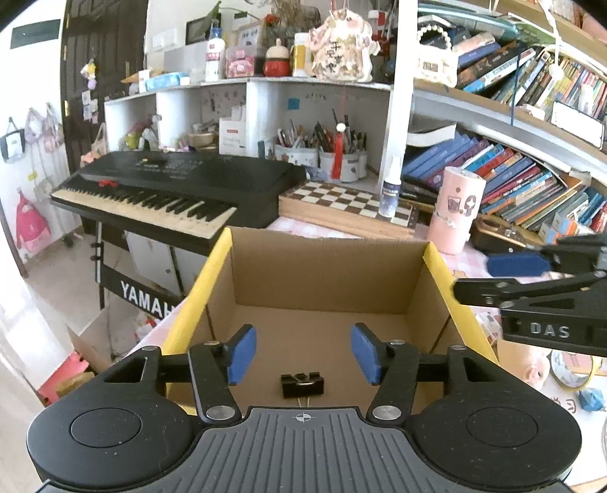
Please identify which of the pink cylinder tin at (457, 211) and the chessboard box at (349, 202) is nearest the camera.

pink cylinder tin

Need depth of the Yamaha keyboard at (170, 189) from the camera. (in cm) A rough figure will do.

64

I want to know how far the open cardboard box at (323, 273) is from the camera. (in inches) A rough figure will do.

13

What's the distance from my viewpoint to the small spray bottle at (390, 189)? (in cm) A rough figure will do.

49

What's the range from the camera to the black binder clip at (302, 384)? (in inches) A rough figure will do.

10

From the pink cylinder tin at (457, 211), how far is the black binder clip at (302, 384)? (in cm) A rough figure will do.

41

